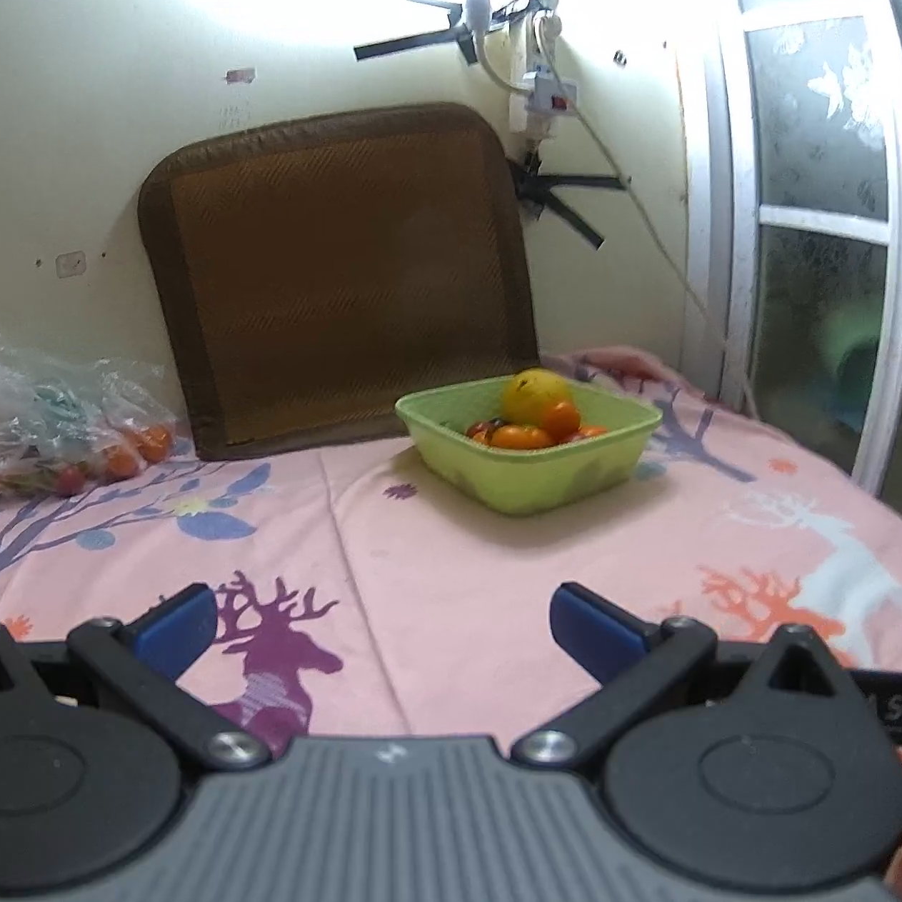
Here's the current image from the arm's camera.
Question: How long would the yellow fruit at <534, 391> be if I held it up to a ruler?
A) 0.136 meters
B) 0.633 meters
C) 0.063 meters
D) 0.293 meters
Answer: C

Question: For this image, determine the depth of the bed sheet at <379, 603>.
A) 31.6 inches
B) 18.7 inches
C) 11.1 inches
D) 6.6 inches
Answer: C

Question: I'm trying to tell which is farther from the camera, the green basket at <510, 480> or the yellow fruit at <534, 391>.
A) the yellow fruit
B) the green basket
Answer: A

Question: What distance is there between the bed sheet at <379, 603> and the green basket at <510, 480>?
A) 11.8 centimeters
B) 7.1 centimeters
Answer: A

